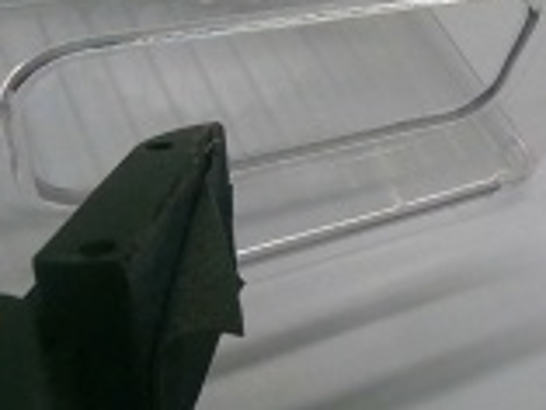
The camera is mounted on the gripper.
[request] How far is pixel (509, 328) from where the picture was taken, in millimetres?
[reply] 160 millimetres
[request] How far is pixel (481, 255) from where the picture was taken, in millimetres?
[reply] 171 millimetres
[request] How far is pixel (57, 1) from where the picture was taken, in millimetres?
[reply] 92 millimetres
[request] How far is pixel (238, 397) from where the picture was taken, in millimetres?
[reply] 144 millimetres
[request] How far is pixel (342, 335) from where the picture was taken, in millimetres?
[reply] 154 millimetres
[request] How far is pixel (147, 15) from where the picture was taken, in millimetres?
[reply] 105 millimetres
